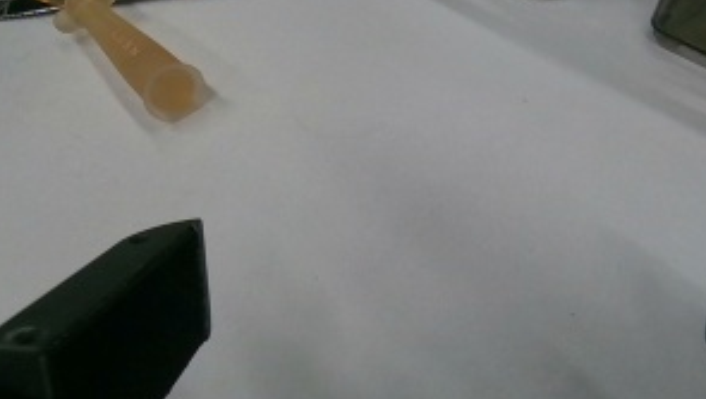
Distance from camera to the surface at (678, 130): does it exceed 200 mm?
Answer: no
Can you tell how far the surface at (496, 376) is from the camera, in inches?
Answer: 5 in
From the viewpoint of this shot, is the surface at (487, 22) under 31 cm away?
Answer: yes
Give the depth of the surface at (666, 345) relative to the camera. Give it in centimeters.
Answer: 12 cm
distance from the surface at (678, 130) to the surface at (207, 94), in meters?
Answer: 0.16 m
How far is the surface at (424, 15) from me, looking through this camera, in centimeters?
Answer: 20 cm
